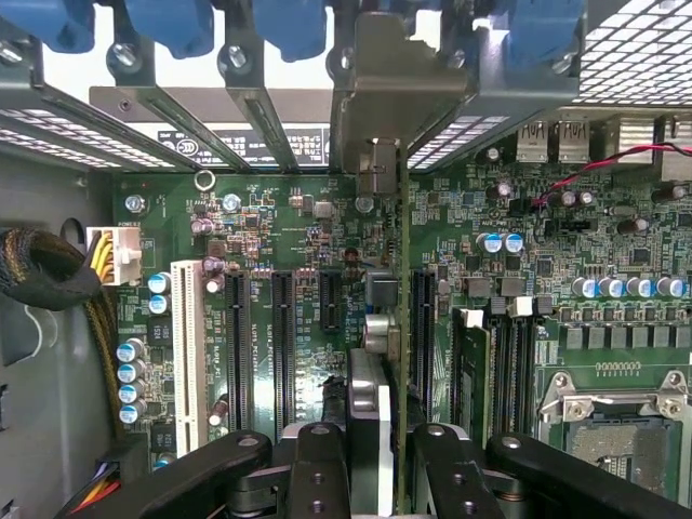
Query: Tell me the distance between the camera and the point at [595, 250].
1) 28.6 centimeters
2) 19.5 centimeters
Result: 2)
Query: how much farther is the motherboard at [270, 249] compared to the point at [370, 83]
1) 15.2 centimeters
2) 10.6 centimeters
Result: 2)
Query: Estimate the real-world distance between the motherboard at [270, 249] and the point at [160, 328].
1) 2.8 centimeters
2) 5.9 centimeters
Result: 2)
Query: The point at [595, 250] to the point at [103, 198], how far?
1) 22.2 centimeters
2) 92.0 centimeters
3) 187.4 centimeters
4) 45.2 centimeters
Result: 1)
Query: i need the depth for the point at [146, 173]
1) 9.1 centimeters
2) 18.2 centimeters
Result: 2)
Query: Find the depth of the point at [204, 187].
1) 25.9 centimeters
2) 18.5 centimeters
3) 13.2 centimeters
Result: 2)
